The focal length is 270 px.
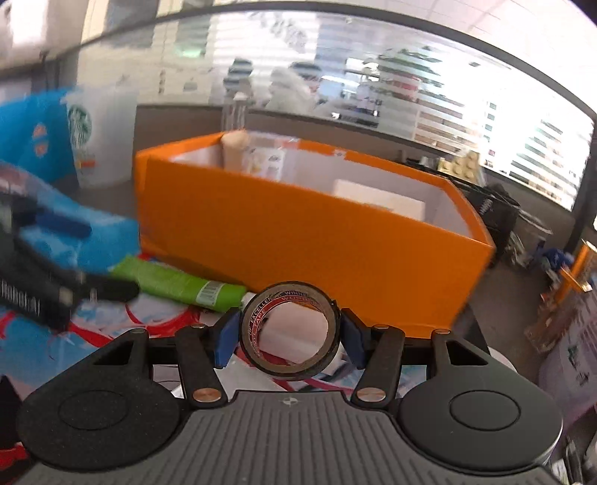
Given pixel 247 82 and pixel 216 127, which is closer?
pixel 247 82

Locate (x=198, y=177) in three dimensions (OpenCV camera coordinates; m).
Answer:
(-0.064, -0.050, 0.188)

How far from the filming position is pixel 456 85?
12.92 inches

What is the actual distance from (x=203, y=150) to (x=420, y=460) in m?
0.324

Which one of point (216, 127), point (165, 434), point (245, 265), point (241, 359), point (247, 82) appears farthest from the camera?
point (216, 127)

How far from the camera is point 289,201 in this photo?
0.556 feet

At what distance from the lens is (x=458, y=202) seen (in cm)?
24.0

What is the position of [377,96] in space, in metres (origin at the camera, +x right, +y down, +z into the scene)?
(0.143, -0.243, 0.384)

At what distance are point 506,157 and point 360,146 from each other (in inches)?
10.39

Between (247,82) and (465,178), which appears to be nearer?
(465,178)

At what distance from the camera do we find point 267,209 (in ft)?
0.581

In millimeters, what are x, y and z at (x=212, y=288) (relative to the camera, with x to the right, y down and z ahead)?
(-57, 31, 202)

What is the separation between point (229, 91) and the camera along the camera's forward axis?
45.4 cm

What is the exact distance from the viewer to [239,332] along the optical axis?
118 millimetres

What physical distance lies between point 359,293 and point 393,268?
29 mm

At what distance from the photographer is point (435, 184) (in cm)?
30.0

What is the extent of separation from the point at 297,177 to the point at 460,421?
13.51 inches

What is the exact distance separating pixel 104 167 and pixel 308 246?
15.98 inches

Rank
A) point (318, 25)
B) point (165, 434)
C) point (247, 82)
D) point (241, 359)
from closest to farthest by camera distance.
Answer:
point (165, 434) → point (241, 359) → point (318, 25) → point (247, 82)

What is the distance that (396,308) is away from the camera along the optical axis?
17.3 cm

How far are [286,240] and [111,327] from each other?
5.76 inches

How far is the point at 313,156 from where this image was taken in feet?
1.118

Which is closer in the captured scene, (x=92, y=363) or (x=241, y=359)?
(x=92, y=363)
